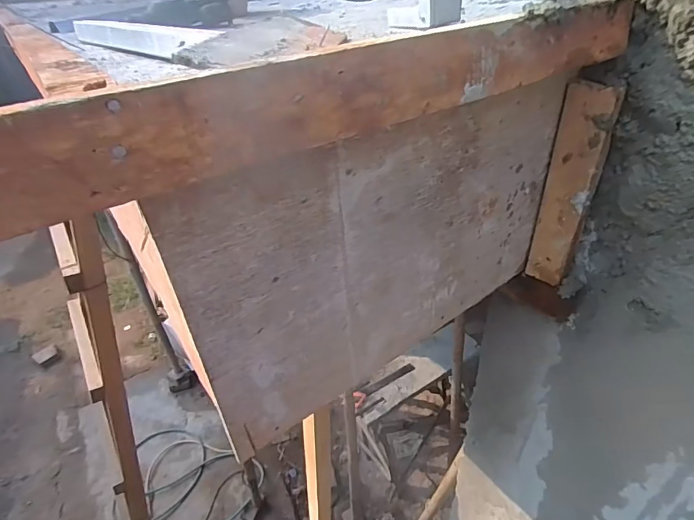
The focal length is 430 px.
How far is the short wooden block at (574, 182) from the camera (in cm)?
60.4
